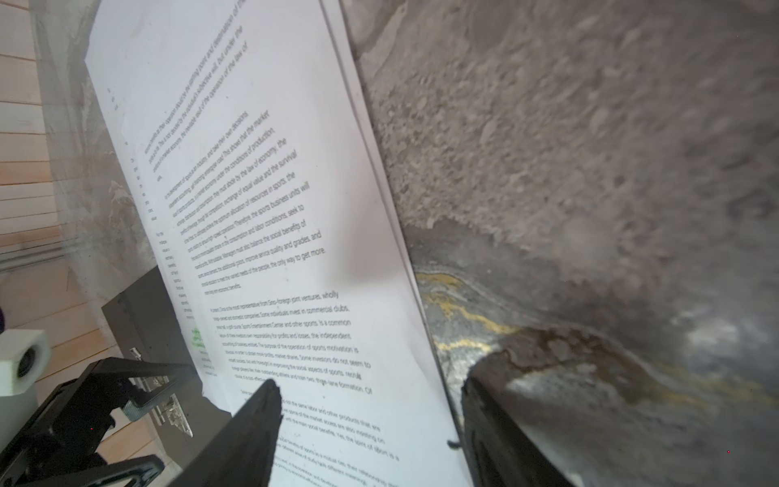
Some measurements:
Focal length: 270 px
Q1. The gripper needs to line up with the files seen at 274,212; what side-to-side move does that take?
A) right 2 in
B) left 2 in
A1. B

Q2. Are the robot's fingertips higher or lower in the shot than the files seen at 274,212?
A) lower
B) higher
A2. A

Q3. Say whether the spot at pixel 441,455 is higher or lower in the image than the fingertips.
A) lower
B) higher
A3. A

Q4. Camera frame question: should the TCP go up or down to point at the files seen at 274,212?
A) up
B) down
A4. A

